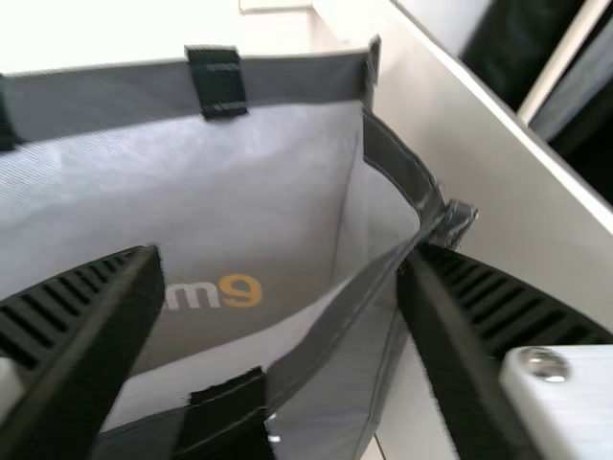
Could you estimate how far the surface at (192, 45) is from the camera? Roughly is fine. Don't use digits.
thirty-four centimetres
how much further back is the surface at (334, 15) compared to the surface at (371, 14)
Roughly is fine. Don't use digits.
four centimetres
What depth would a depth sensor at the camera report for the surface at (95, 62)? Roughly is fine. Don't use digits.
thirty-three centimetres
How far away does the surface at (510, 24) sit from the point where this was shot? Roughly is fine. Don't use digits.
fifty-eight centimetres
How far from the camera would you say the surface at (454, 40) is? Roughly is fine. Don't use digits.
sixty-four centimetres
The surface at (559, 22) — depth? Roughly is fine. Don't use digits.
fifty-three centimetres
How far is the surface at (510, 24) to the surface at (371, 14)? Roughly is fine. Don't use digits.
forty-four centimetres
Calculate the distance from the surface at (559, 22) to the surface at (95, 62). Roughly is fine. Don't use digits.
sixty centimetres
